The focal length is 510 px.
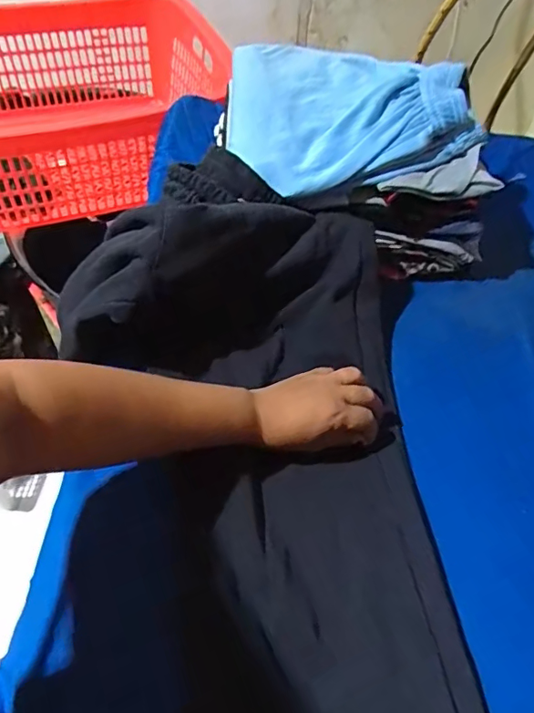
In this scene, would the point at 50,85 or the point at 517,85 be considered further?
the point at 517,85

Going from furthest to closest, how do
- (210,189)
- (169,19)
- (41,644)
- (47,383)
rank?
(169,19) > (210,189) > (41,644) > (47,383)

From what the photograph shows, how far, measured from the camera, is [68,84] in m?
1.09

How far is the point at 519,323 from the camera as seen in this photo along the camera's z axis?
1.956ft

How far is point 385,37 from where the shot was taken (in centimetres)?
125.5

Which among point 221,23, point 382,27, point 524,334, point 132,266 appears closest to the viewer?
point 132,266

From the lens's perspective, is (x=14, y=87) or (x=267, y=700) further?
(x=14, y=87)

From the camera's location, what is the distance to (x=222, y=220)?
47.5 centimetres

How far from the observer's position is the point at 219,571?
1.438ft

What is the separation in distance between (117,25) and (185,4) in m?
0.15

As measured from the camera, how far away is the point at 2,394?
0.31 meters

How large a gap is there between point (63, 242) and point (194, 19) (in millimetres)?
550

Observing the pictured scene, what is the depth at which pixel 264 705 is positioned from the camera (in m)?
0.40

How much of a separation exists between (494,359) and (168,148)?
521mm

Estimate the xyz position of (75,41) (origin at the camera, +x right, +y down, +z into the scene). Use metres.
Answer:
(-0.391, -0.642, 1.039)

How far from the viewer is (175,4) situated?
103.0 centimetres

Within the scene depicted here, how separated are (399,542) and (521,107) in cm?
139.9

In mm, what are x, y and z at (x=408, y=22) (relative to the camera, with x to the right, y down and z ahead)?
(341, -805, 1227)

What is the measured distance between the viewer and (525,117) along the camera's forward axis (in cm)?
141.7

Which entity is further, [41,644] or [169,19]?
[169,19]

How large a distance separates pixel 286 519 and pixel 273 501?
1.9 centimetres

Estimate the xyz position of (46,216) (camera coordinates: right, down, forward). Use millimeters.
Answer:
(-384, -243, 886)

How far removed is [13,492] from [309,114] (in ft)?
3.72
